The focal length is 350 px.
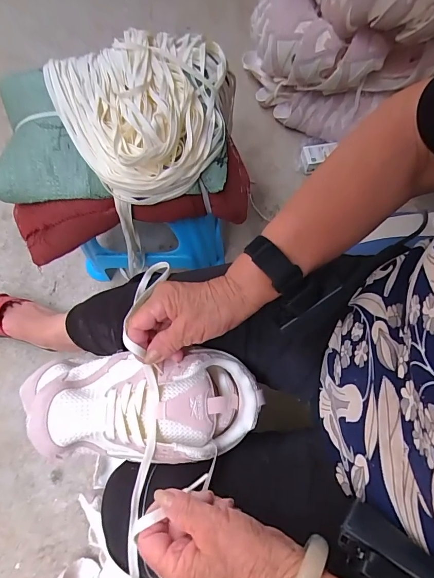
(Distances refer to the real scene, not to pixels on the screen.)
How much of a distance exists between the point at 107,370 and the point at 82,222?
0.847ft

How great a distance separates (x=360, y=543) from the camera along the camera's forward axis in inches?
9.46

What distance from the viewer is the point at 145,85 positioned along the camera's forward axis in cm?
47.8

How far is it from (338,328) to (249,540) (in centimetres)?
19.9

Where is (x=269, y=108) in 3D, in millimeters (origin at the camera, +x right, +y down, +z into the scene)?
(144, -496, 971)

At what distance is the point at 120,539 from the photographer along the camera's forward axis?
0.330m

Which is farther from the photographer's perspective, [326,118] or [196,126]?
[326,118]

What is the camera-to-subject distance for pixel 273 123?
0.940 meters

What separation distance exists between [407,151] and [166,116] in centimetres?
32.4

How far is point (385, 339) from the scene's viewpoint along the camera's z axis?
291 millimetres

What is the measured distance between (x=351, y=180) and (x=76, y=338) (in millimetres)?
503

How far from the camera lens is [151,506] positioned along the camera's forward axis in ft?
0.920

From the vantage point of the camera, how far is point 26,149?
1.616 ft

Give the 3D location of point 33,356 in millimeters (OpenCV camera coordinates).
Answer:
(-381, 140, 726)

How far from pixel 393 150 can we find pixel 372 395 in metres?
0.190

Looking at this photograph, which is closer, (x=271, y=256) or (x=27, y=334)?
(x=271, y=256)

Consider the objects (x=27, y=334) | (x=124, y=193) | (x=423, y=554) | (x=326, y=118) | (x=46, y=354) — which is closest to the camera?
(x=423, y=554)

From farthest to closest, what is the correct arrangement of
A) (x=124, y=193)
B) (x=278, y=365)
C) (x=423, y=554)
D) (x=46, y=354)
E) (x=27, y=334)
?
1. (x=46, y=354)
2. (x=27, y=334)
3. (x=124, y=193)
4. (x=278, y=365)
5. (x=423, y=554)

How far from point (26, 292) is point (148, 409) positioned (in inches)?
23.21

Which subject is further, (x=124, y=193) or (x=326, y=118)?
(x=326, y=118)

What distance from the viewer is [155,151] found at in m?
0.461

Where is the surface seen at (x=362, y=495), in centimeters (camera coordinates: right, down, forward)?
(11.7, 16.7, 28.3)

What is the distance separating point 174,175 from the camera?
486 millimetres
